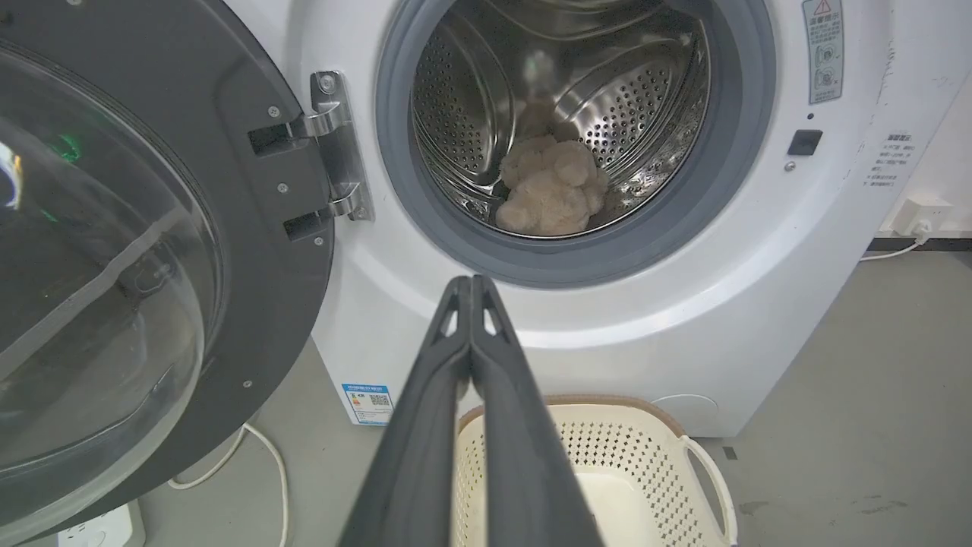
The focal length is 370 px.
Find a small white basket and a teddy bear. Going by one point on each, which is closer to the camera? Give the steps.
Small white basket: at (629, 445), depth ≈ 51.0 cm
Teddy bear: at (555, 179), depth ≈ 59.8 cm
Depths: 51.0 < 59.8
Closer: small white basket
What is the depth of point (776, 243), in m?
0.36
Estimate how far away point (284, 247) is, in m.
0.31
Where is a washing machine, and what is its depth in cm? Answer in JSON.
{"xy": [254, 145], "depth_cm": 27.4}
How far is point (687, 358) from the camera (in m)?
0.45
